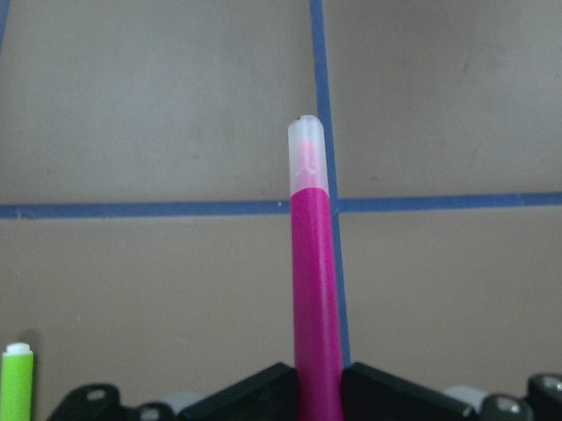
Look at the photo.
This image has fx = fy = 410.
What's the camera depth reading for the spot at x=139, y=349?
247 millimetres

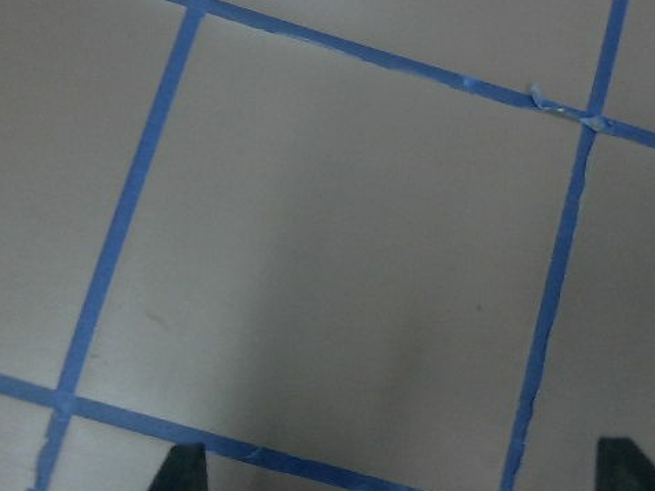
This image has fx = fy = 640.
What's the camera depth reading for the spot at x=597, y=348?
363 millimetres

